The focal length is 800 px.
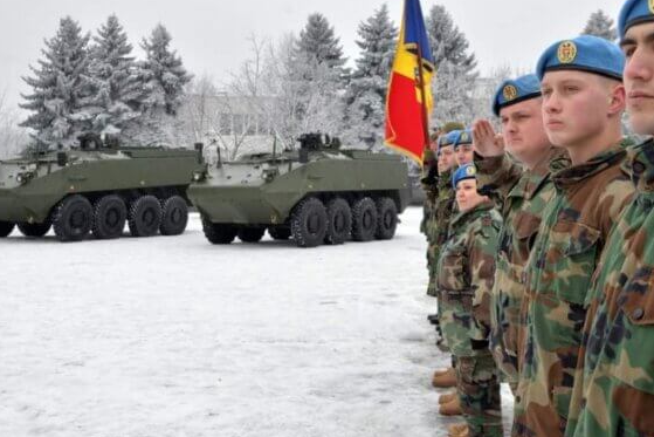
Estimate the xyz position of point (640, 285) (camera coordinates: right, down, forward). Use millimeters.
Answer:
(524, 111, 1348)

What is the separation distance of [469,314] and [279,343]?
9.02ft

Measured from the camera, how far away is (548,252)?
2101mm

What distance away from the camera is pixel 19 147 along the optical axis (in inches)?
2963

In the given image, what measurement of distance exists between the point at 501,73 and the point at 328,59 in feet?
45.2

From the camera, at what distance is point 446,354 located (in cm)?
594

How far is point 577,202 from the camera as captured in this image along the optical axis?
6.90 ft

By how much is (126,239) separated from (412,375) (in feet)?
38.0

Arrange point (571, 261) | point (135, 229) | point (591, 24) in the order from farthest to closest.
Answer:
1. point (591, 24)
2. point (135, 229)
3. point (571, 261)

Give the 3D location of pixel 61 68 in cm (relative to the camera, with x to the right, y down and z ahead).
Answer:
(-1277, -720, 3833)

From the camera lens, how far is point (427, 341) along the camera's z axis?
20.9 feet

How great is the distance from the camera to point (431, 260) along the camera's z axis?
665 cm

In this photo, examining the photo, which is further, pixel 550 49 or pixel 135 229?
pixel 135 229

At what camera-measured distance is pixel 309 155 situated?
15.2m

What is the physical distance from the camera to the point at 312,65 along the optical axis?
39.7 m

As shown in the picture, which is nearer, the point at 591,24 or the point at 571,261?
the point at 571,261

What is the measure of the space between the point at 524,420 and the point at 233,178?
40.5 ft

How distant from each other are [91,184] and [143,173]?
4.34 feet

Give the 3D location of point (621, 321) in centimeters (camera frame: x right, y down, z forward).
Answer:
(51, 18, 138)

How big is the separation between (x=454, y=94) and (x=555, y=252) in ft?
124

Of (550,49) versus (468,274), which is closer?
(550,49)

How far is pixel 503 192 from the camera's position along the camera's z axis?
3276 millimetres

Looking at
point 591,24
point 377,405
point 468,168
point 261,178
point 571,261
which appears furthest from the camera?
point 591,24
